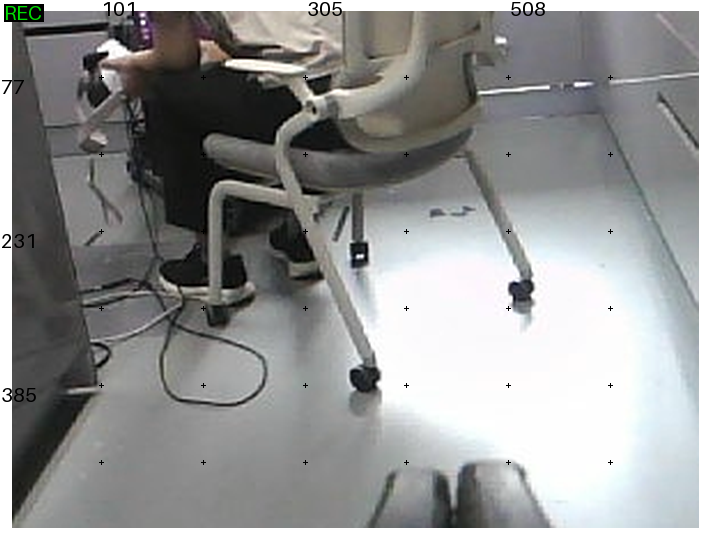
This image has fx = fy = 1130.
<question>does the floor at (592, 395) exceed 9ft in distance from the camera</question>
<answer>no</answer>
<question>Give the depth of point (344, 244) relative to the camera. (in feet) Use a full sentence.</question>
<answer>The z-distance from the camera to point (344, 244) is 9.5ft.</answer>
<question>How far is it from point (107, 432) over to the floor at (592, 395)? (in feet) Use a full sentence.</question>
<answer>Between point (107, 432) and the floor at (592, 395), the distance is 2.9ft.</answer>
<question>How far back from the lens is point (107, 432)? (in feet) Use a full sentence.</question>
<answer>Relative to the camera, point (107, 432) sits at a depth of 7.1ft.</answer>
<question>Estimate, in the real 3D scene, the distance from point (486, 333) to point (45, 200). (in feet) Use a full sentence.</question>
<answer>A string stretched from point (486, 333) to point (45, 200) would measure 2.9ft.</answer>
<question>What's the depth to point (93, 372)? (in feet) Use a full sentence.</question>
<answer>Measured from the camera, point (93, 372) is 7.6ft away.</answer>
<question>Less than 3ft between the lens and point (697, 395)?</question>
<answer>no</answer>
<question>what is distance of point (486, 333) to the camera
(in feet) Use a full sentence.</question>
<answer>The scene depth at point (486, 333) is 7.7ft.</answer>
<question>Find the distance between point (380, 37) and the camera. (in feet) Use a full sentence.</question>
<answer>The z-distance from the camera to point (380, 37) is 6.6ft.</answer>
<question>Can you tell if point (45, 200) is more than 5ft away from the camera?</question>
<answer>yes</answer>
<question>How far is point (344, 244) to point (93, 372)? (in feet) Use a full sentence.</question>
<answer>Going straight from point (344, 244) to point (93, 372) covers 2.6ft.</answer>
